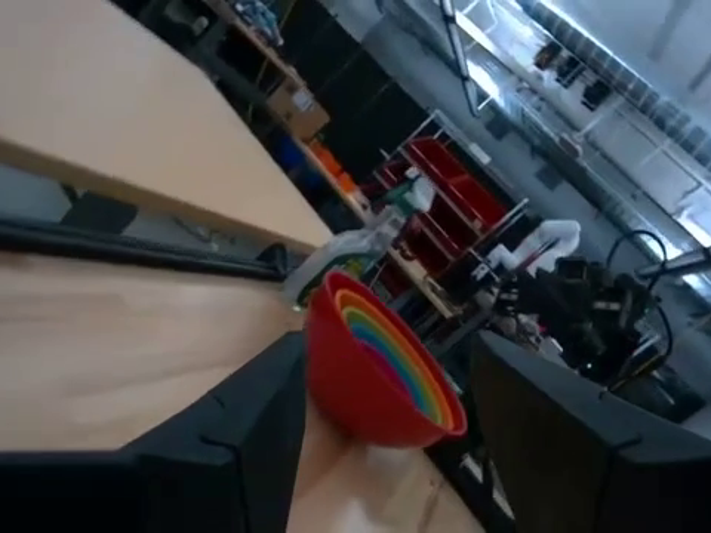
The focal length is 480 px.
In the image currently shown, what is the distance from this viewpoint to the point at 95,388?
0.339 metres

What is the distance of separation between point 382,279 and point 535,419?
3745mm

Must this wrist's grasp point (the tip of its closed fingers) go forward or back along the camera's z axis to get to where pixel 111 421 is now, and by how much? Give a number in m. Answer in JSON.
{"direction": "forward", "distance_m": 0.220}

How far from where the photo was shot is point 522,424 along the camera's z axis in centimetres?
8.0

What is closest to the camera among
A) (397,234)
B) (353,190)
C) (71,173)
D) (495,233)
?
(71,173)

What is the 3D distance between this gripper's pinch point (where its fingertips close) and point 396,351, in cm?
60.5

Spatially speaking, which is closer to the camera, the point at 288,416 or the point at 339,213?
the point at 288,416

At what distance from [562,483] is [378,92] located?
4713 mm

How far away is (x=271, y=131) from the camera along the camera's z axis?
3.607 metres

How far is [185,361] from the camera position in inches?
17.39

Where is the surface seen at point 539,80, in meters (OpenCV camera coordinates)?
(1.668, -1.682, 4.339)

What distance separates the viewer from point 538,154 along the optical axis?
15.090 feet

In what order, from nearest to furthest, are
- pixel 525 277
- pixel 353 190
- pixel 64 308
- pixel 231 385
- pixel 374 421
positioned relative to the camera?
pixel 231 385 < pixel 64 308 < pixel 374 421 < pixel 525 277 < pixel 353 190

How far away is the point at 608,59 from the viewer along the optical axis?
3.671m

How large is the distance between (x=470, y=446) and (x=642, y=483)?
777mm

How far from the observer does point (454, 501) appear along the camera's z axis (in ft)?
2.279

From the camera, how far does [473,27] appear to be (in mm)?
4559

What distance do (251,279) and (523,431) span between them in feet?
2.125

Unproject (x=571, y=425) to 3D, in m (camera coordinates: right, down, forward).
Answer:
(0.030, 0.022, 0.067)

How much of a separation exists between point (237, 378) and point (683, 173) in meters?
4.753

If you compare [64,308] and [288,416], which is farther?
[64,308]

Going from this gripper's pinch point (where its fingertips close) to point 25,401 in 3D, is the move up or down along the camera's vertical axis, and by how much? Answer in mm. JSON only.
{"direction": "down", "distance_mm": 63}

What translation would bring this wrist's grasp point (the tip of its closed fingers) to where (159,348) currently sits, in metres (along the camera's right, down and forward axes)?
(-0.185, 0.053, 0.316)

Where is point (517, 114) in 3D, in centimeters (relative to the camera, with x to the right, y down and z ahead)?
(154.3, -144.4, 456.9)

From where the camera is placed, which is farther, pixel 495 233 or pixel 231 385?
pixel 495 233

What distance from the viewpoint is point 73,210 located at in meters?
0.449

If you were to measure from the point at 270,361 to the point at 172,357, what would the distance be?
0.381 m
